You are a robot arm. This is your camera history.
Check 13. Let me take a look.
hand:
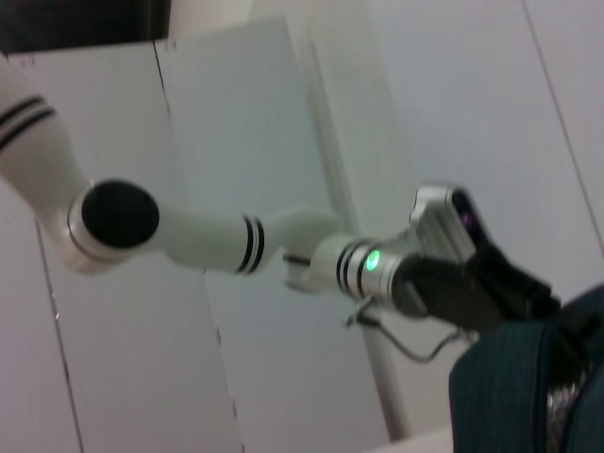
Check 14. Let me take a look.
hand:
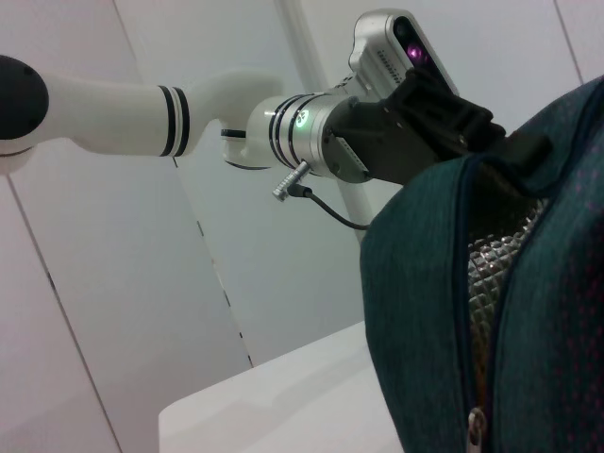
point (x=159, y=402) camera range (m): 1.40
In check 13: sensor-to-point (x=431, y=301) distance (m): 0.39
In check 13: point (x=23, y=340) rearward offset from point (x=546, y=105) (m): 0.66
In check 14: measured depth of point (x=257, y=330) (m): 1.43
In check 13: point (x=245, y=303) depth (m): 1.46
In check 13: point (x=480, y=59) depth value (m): 0.81
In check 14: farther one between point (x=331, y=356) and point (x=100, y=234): point (x=100, y=234)
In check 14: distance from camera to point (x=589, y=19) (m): 0.58
